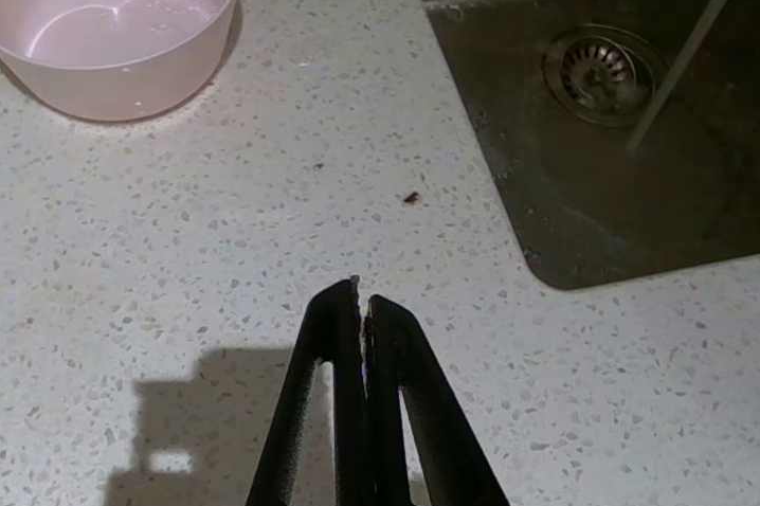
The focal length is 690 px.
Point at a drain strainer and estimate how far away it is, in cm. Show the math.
Position in the image: (604, 66)
Endpoints: (548, 47), (649, 96)
Apparent span = sqrt((649 - 548)**2 + (96 - 47)**2) = 112 px
Physical span ~ 9.8 cm
Depth = focal length * physical span / apparent span = 690 * 9.8 / 112 = 60.4 cm
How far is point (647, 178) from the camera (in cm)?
56.0
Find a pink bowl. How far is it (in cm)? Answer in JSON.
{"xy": [101, 18], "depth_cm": 34.0}
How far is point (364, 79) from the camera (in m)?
0.328
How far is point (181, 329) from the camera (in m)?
0.277
